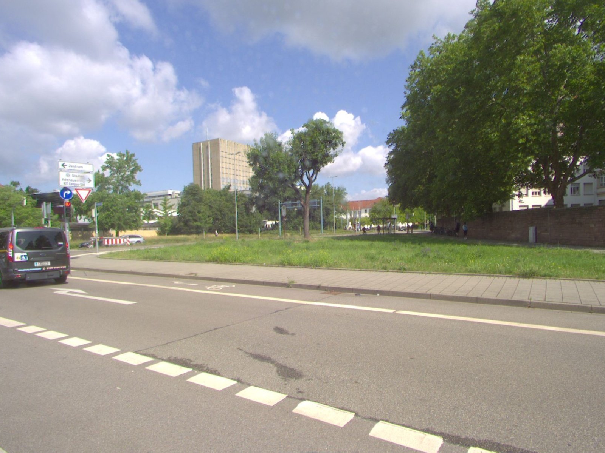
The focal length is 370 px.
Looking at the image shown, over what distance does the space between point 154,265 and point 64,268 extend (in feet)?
14.7

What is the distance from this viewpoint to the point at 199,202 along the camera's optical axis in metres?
77.6

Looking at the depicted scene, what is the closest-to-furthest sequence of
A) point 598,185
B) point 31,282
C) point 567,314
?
point 567,314, point 31,282, point 598,185

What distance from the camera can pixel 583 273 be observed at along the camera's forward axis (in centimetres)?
990

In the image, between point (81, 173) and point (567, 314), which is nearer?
point (567, 314)

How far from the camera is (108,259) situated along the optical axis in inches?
806

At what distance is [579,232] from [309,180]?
70.1 ft

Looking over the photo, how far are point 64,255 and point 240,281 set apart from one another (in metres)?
5.80

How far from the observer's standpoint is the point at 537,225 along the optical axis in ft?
84.0

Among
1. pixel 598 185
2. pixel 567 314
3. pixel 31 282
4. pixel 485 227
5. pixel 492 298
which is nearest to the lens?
pixel 567 314

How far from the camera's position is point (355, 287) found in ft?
32.3

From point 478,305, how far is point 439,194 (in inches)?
1161

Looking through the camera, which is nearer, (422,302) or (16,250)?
(422,302)

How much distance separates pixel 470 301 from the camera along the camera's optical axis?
7978 mm

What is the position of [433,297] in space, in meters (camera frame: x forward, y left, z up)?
(8.43, -3.02, -1.58)

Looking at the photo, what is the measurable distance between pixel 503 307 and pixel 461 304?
2.66 feet

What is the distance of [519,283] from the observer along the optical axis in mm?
9247

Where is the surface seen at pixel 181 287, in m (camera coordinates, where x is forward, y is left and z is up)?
(10.93, 3.54, -1.73)

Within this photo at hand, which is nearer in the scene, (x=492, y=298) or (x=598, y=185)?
(x=492, y=298)

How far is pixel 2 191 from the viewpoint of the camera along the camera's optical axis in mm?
48969

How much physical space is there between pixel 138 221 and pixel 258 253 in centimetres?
5298

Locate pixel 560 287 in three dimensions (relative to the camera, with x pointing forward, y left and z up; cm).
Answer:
(858, -609, -139)

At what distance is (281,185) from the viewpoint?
32.5 metres
